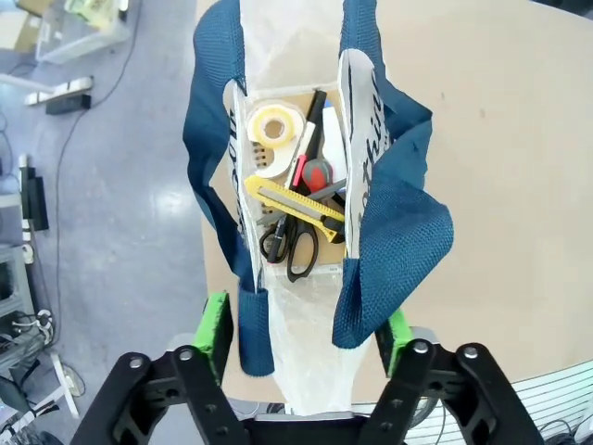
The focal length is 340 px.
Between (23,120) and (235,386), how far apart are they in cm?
192.9

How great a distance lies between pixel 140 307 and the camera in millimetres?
1464

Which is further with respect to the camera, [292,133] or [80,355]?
[80,355]

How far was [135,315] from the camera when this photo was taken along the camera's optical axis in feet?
4.84

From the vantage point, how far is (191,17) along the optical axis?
1.22 meters

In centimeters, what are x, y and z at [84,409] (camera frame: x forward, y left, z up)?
(167.2, 139.7, -120.4)

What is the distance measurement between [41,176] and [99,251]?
56.8cm

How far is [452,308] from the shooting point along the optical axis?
41.4cm

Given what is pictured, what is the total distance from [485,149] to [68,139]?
173.9 cm

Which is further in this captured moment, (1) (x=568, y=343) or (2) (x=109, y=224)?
(2) (x=109, y=224)

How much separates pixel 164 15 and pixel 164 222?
94.8 cm

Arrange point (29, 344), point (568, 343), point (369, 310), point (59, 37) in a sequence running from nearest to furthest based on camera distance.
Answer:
point (369, 310) → point (568, 343) → point (59, 37) → point (29, 344)

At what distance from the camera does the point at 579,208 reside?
369 millimetres

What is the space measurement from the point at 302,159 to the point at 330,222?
3.21 inches

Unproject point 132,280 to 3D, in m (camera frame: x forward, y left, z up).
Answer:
(1.445, 0.774, -0.252)

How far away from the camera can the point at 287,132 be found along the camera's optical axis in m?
0.40

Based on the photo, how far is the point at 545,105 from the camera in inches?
13.93

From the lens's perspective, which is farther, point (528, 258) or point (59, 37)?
point (59, 37)

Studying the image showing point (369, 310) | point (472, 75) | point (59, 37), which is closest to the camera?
point (369, 310)

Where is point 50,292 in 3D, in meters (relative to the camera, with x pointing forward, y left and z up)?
(1.534, 1.404, -0.374)

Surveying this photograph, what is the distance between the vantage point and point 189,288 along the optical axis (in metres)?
1.42

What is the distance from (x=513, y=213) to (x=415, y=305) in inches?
7.22

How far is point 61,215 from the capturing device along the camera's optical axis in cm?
144.1
